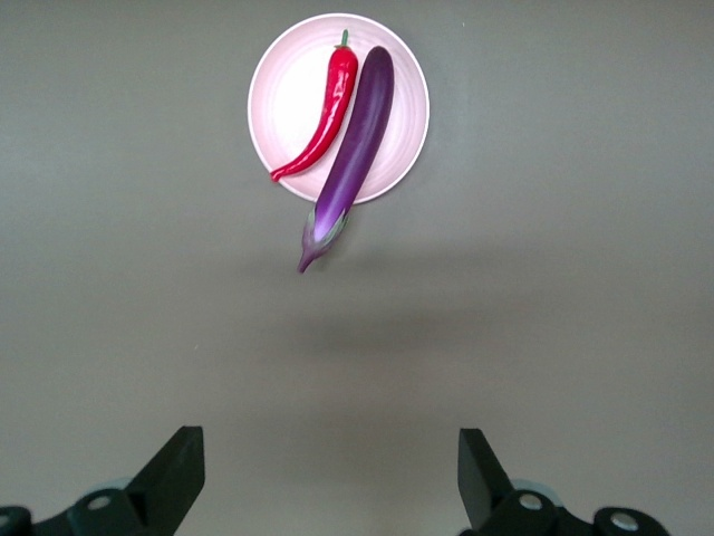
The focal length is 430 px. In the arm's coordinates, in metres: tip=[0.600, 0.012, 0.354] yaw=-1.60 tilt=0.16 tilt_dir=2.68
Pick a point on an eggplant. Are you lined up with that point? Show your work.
Eggplant: at (358, 150)
Going straight down, the gripper lands at: (372, 253)
Offset right in the picture ~ -0.010 m
Offset up in the picture ~ 0.117 m
Picture right, in the arm's axes = (cos(yaw), sin(yaw)) = (cos(-1.60), sin(-1.60)) = (-0.029, -1.000)
Picture up, in the arm's axes = (-sin(yaw), cos(yaw)) = (1.000, -0.029)
Move = offset right * picture right + offset up * picture up = -0.010 * (-0.029, -1.000) + 0.117 * (1.000, -0.029) = (0.117, 0.007) m
Goal = tip + move = (0.600, 0.012) + (0.117, 0.007) = (0.717, 0.019) m
Distance to move = sqrt(0.117**2 + 0.007**2) = 0.117 m
Lined up (within 0.02 m)? 0.117 >= 0.02, so no
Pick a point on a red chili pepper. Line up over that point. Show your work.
Red chili pepper: at (343, 60)
Going straight down, the gripper lands at: (372, 253)
Offset right in the picture ~ -0.026 m
Offset up in the picture ~ 0.209 m
Picture right, in the arm's axes = (cos(yaw), sin(yaw)) = (cos(-1.60), sin(-1.60)) = (-0.029, -1.000)
Picture up, in the arm's axes = (-sin(yaw), cos(yaw)) = (1.000, -0.029)
Move = offset right * picture right + offset up * picture up = -0.026 * (-0.029, -1.000) + 0.209 * (1.000, -0.029) = (0.210, 0.020) m
Goal = tip + move = (0.600, 0.012) + (0.210, 0.020) = (0.810, 0.032) m
Distance to move = sqrt(0.210**2 + 0.020**2) = 0.211 m
Already lined up (within 0.02 m)? 0.211 >= 0.02, so no
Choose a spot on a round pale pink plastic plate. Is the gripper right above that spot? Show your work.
Round pale pink plastic plate: at (286, 95)
Going straight down, the gripper lands at: (372, 253)
Offset right in the picture ~ -0.094 m
Offset up in the picture ~ 0.181 m
Picture right, in the arm's axes = (cos(yaw), sin(yaw)) = (cos(-1.60), sin(-1.60)) = (-0.029, -1.000)
Picture up, in the arm's axes = (-sin(yaw), cos(yaw)) = (1.000, -0.029)
Move = offset right * picture right + offset up * picture up = -0.094 * (-0.029, -1.000) + 0.181 * (1.000, -0.029) = (0.184, 0.089) m
Goal = tip + move = (0.600, 0.012) + (0.184, 0.089) = (0.784, 0.101) m
Distance to move = sqrt(0.184**2 + 0.089**2) = 0.204 m
Lined up (within 0.02 m)? 0.204 >= 0.02, so no
